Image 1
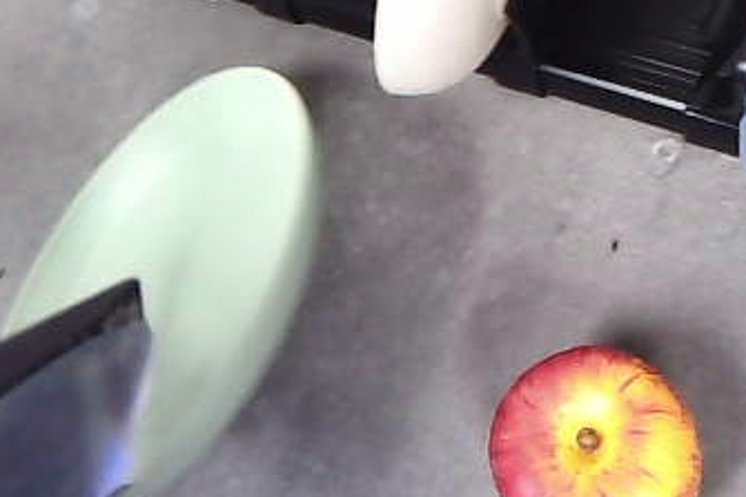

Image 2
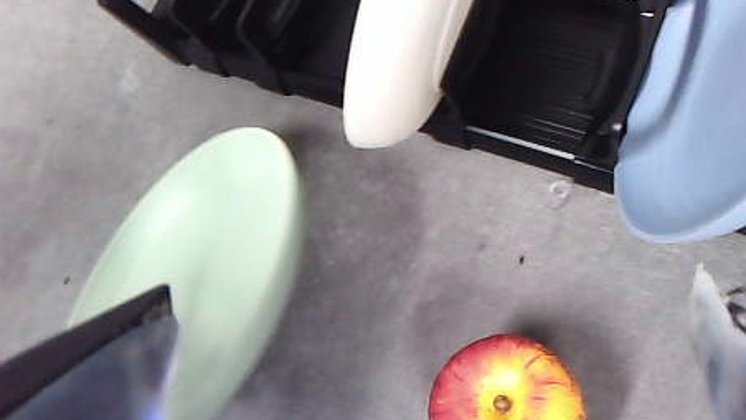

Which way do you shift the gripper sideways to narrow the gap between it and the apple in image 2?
Right.

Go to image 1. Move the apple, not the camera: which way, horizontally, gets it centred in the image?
Left.

